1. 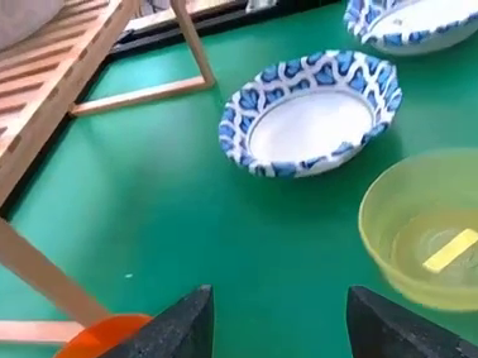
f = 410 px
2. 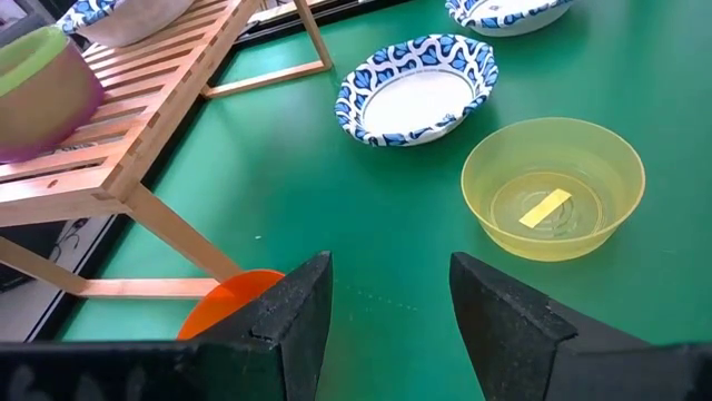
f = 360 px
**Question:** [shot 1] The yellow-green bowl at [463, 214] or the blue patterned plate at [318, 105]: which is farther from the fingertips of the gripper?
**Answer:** the blue patterned plate

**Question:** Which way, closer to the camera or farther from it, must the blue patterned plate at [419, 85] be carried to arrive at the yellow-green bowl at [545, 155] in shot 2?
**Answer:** closer

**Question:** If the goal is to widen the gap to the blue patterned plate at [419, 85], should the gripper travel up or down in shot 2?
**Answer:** down

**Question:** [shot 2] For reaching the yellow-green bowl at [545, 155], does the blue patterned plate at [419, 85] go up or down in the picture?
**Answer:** down

